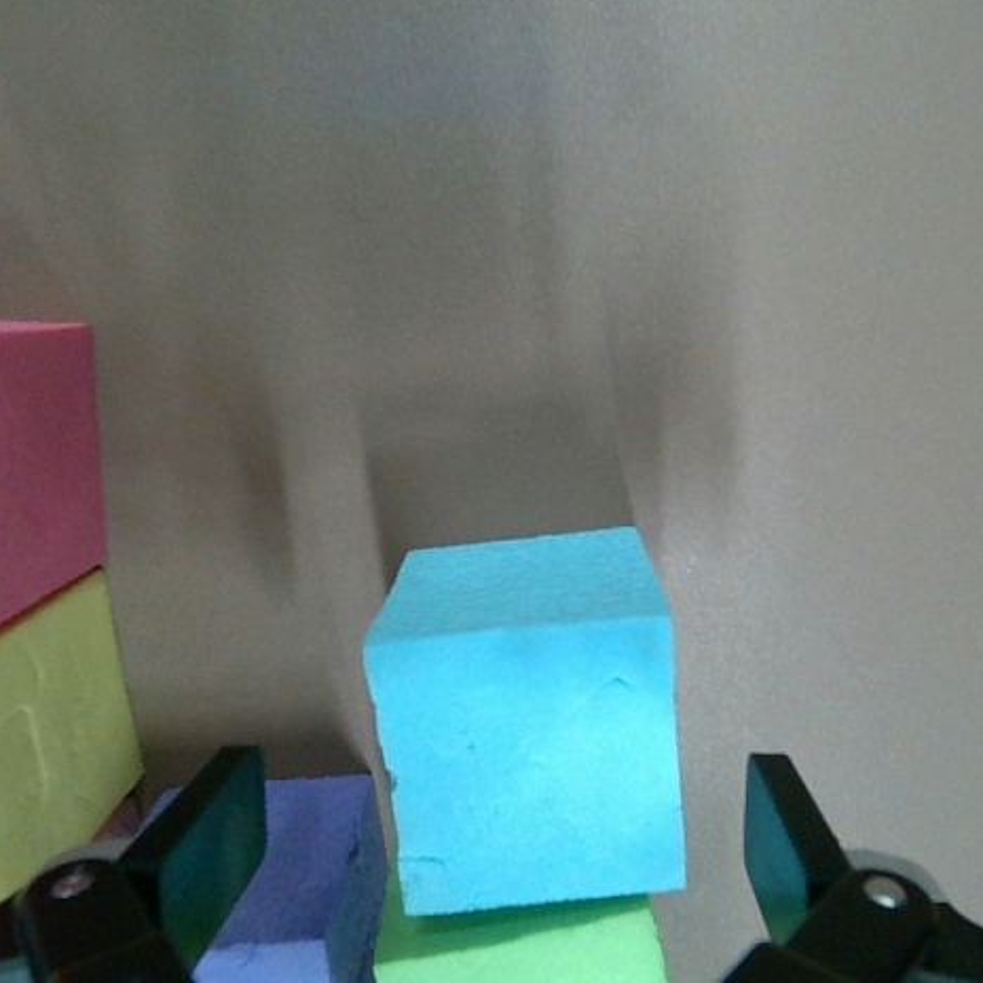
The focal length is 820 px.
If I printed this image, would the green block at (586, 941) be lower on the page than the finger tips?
Yes
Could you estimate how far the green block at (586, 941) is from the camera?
16.4 cm
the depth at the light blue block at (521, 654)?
15.1 cm
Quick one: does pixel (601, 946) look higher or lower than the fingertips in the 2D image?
Lower
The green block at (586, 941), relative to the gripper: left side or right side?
Right
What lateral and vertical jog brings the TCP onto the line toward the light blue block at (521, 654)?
0.3 cm to the right, 3.2 cm up
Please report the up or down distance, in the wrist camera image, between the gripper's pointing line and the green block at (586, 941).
3.0 cm down
